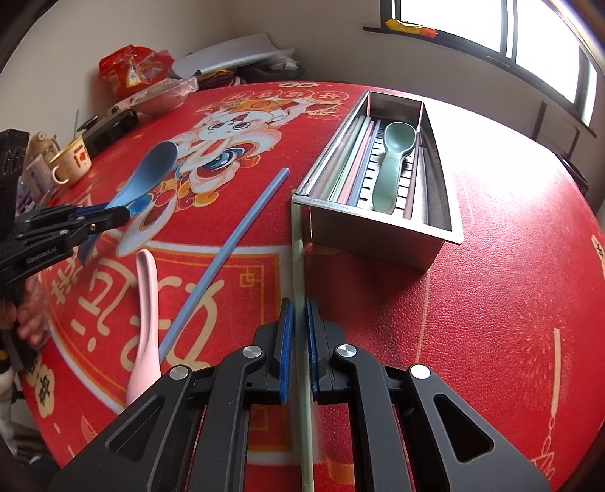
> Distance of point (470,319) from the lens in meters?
0.112 metres.
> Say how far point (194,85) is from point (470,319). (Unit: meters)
0.714 metres.
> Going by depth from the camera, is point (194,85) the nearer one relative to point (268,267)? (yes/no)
No.
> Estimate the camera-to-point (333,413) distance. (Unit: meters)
0.093 metres.
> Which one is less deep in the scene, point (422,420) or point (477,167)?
Point (422,420).
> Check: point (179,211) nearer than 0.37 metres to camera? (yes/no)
Yes.
